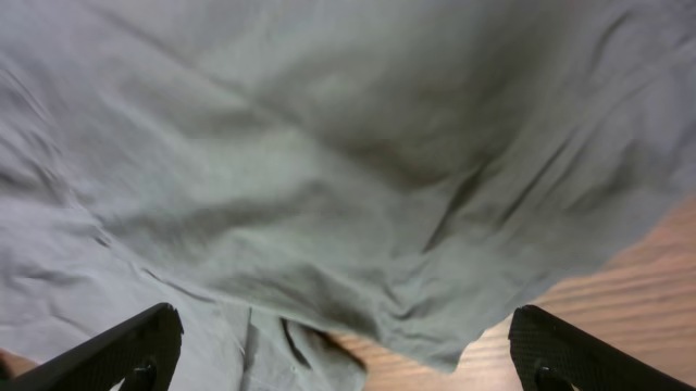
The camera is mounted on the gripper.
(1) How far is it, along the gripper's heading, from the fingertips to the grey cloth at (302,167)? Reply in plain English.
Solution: To be level with the grey cloth, the gripper must still advance 0.123 metres.
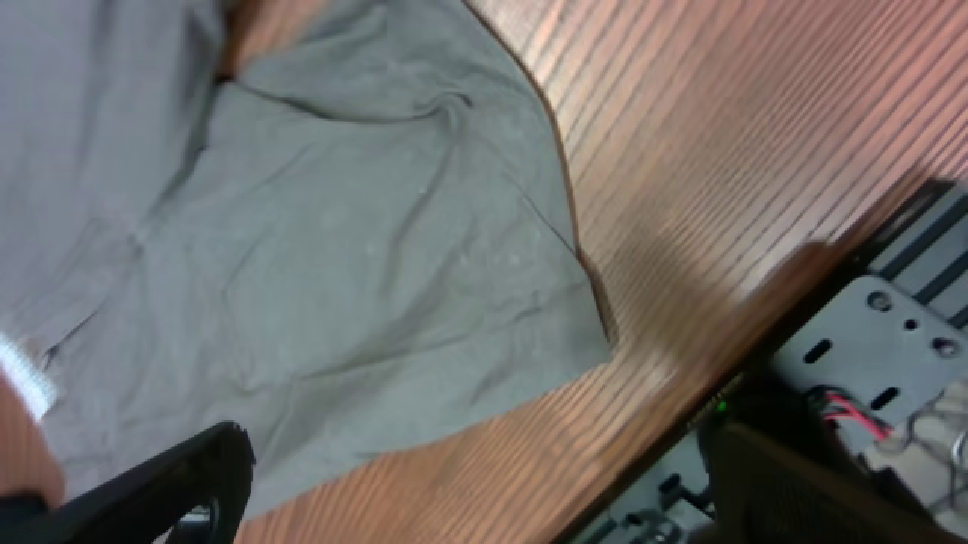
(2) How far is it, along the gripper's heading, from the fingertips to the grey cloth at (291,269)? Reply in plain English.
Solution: To be level with the grey cloth, the gripper must still advance 0.236 metres.
